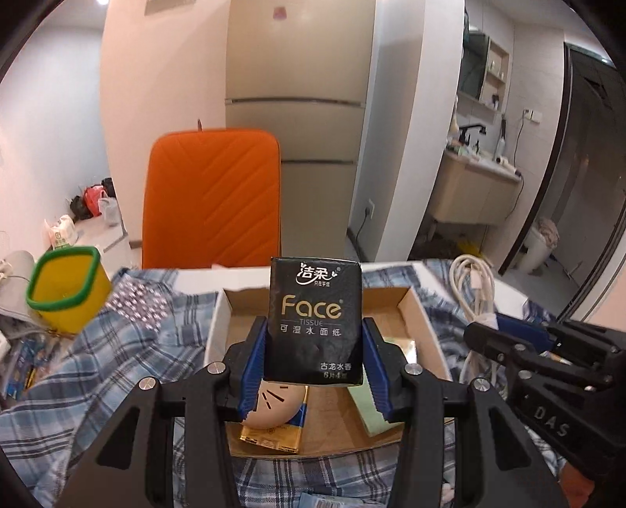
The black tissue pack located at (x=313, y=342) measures 4 centimetres across.
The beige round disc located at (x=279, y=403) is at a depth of 18 centimetres.
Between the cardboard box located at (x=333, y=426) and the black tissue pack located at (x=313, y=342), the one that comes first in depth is the black tissue pack.
